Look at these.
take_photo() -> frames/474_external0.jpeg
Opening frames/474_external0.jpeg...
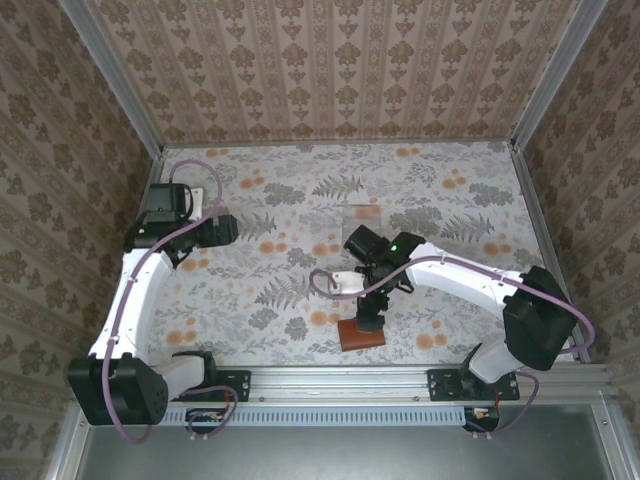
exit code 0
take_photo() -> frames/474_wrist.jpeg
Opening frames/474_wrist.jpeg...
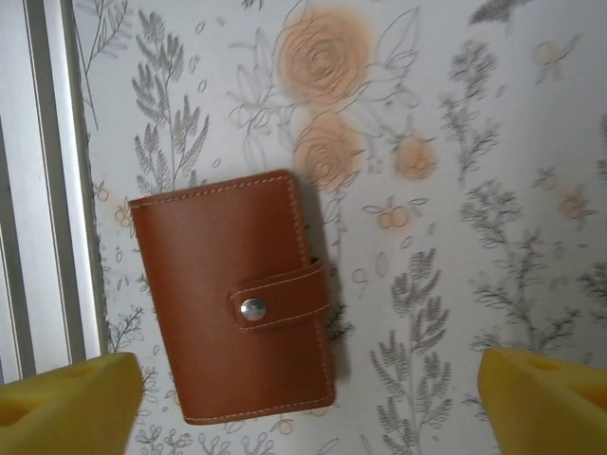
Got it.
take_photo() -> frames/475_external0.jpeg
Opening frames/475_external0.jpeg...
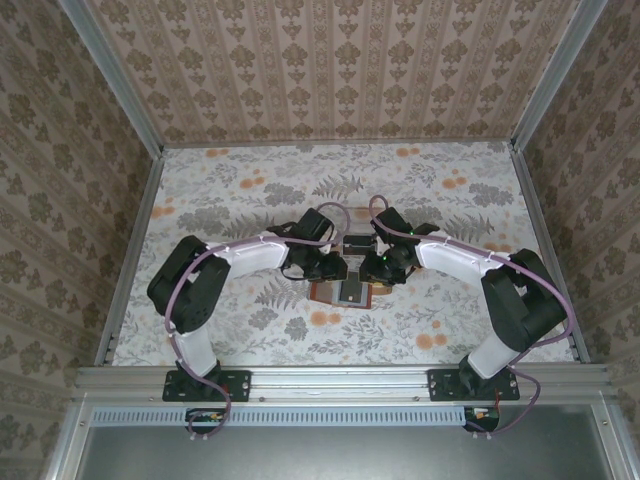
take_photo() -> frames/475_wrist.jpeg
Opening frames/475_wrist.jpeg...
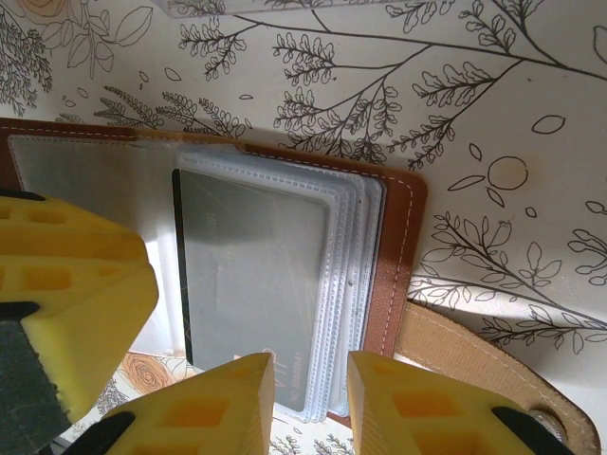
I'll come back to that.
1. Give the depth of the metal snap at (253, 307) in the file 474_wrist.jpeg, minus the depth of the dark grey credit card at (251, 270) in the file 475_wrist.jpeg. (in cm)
2.8 centimetres
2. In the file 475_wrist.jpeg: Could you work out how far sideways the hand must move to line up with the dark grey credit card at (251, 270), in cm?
Left by 1.9 centimetres
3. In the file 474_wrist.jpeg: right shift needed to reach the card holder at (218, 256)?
No
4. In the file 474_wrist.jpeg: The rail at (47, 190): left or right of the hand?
Left
